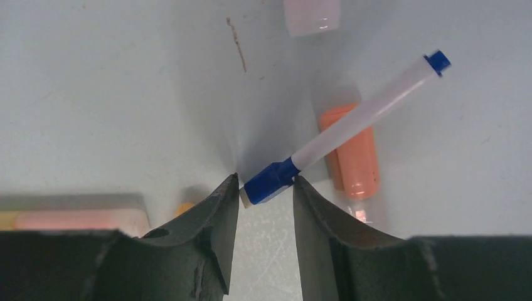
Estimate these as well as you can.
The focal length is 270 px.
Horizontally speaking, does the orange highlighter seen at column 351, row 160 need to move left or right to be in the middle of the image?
left
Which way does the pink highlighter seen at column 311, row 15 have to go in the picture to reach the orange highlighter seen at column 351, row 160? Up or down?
down
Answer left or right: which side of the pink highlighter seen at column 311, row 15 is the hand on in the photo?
left
